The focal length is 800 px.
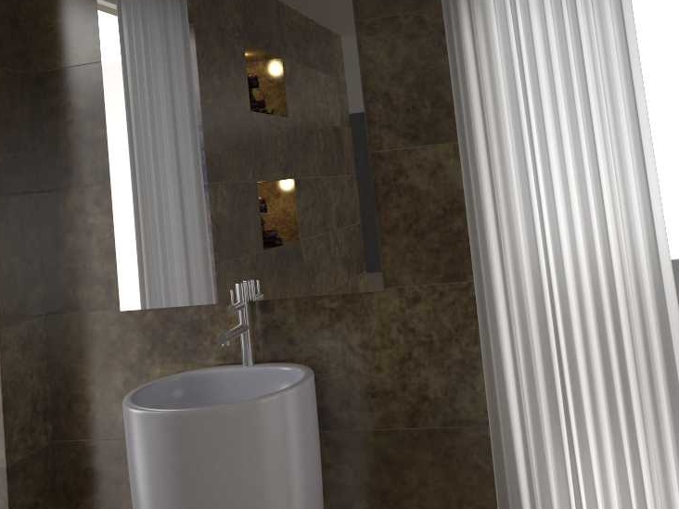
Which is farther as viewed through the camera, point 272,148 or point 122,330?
point 122,330

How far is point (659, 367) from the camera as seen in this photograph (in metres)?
1.98

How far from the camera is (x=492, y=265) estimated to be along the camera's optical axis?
2.06 metres

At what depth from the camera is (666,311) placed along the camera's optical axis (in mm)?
1928

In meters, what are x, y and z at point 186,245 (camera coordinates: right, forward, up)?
(-0.42, 2.28, 0.03)

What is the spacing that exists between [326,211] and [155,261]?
520 mm

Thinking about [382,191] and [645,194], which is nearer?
[645,194]

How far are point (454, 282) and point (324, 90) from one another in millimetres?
611

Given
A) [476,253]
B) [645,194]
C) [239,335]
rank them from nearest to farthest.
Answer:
1. [645,194]
2. [476,253]
3. [239,335]

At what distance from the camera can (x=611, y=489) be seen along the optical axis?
80.7 inches

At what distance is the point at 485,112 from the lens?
6.60 ft

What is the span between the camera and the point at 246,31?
2170 millimetres

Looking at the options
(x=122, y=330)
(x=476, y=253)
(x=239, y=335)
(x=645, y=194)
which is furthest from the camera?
(x=122, y=330)

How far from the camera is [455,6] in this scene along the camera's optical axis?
1.98 m

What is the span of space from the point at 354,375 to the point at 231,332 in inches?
13.6

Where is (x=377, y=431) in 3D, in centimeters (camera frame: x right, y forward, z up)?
(10, 220, -45)

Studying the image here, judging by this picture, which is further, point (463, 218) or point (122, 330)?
point (122, 330)

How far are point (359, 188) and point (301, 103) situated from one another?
0.93 feet

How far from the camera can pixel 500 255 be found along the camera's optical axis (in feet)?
6.66

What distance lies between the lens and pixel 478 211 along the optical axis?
202 cm

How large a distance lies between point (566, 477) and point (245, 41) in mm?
1379

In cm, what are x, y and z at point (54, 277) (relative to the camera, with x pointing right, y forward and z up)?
(-83, 241, -6)

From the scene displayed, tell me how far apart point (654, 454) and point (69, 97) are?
1.83 metres
